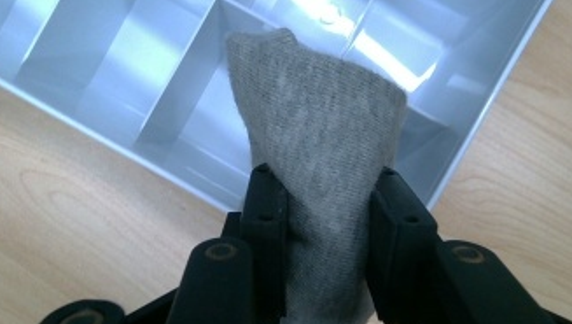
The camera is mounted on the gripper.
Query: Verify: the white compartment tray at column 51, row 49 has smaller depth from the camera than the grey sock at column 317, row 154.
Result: no
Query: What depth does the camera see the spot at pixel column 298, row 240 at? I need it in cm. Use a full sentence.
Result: The range from the camera to the spot at pixel column 298, row 240 is 8.9 centimetres.
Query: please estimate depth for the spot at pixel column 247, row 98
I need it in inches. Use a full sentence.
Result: In this image, the depth of the spot at pixel column 247, row 98 is roughly 3.5 inches.
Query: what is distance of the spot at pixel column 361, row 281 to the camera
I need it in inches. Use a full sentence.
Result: The camera sees the spot at pixel column 361, row 281 at a depth of 3.5 inches.
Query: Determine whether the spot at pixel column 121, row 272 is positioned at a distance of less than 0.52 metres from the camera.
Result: yes
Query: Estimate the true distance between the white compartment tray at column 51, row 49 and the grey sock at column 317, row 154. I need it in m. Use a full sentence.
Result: The vector from the white compartment tray at column 51, row 49 to the grey sock at column 317, row 154 has a length of 0.162 metres.
